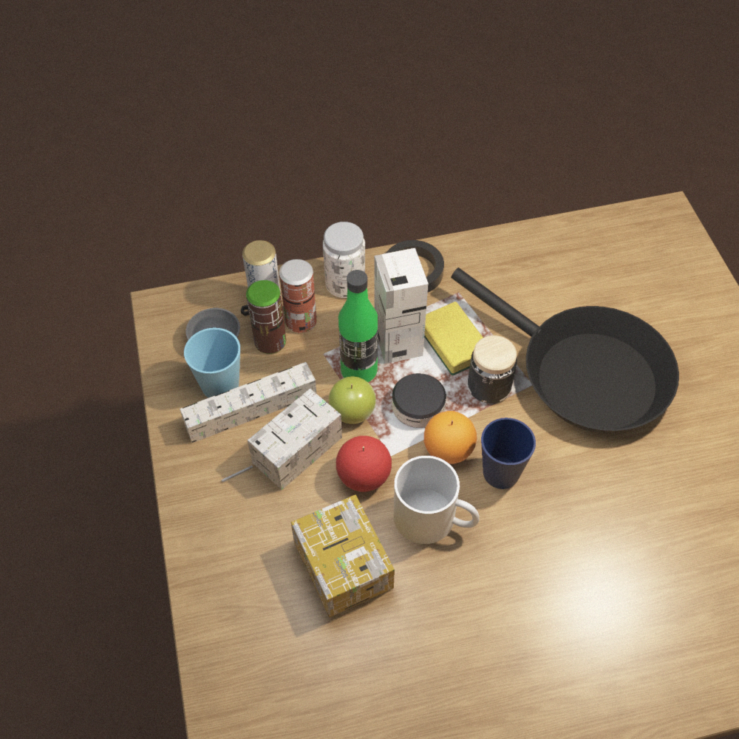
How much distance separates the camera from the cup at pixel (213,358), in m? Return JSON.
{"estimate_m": 1.55}

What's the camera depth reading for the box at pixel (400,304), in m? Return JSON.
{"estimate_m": 1.46}

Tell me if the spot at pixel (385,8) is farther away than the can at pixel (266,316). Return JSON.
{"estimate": true}

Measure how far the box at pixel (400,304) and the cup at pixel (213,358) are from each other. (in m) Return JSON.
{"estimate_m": 0.32}

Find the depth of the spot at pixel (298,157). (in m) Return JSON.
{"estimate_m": 3.07}

